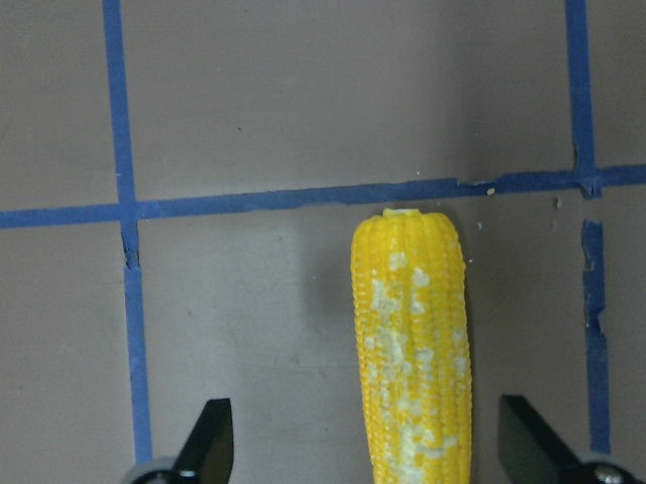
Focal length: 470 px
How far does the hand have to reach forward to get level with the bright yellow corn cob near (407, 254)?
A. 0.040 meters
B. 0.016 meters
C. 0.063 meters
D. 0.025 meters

A

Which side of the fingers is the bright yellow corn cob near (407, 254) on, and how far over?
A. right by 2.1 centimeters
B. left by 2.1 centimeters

A

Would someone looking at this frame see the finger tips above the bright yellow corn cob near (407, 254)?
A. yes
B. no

B

